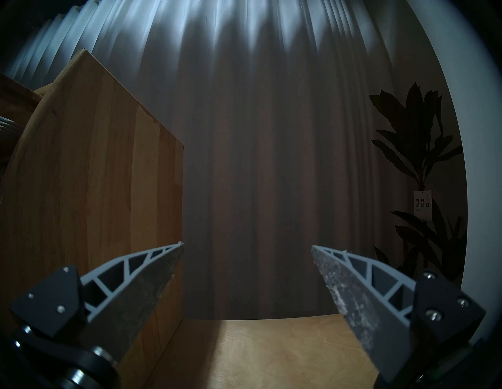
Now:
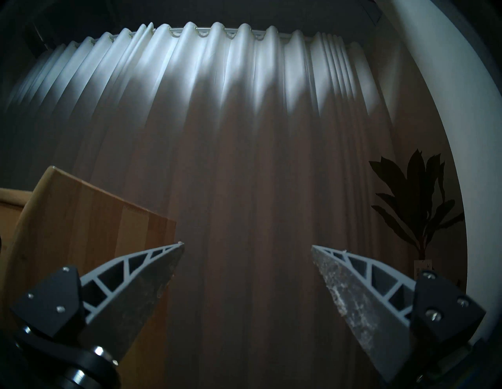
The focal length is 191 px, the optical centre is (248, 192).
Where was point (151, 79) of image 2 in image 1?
[140, 30]
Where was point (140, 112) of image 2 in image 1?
[131, 64]
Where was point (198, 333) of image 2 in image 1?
[211, 269]
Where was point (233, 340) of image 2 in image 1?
[244, 273]
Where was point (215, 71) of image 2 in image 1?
[205, 13]
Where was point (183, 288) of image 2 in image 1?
[194, 230]
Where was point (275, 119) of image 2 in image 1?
[272, 58]
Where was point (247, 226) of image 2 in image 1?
[250, 168]
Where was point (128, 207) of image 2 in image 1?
[141, 109]
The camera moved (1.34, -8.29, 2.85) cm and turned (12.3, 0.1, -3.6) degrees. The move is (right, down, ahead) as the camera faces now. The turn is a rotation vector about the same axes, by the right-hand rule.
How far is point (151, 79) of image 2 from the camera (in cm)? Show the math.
Match in image 1: (140, 30)
Lens distortion: too large to triangulate
Depth ≈ 121.6 cm
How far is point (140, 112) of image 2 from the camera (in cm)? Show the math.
Match in image 1: (131, 64)
Lens distortion: too large to triangulate
Depth ≈ 112.5 cm
